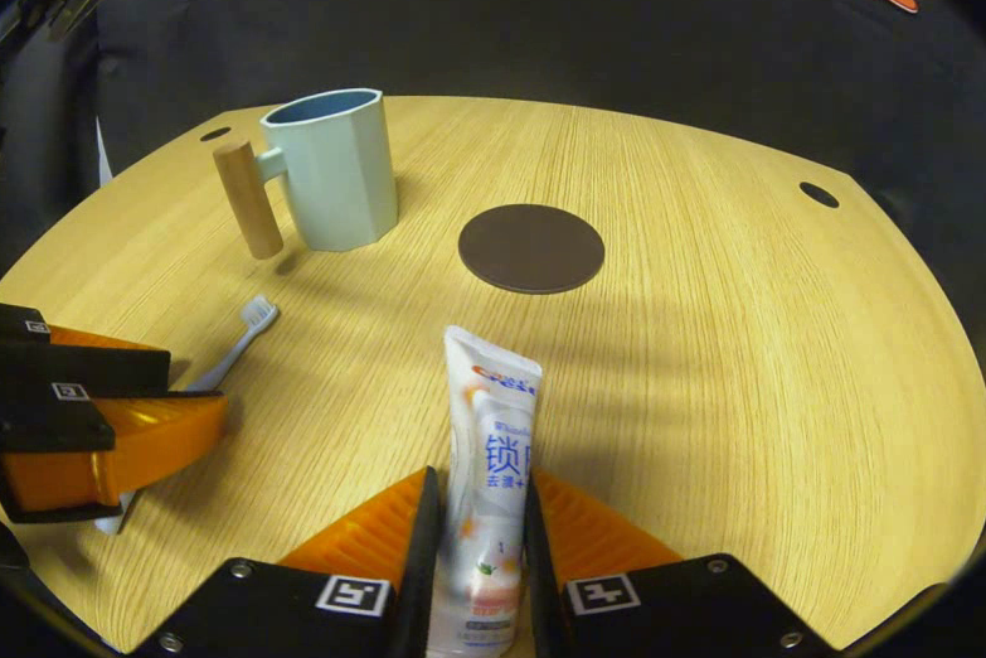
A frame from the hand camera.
Measured side to side, is the dark round coaster larger than 20 centimetres? (Y/N)
Answer: N
The white toothpaste tube is how far from the camera? Roughly is fine. Say it as you would aloud.
Answer: thirteen centimetres
Would you say the cup or the dark round coaster is farther from the camera?
Answer: the dark round coaster
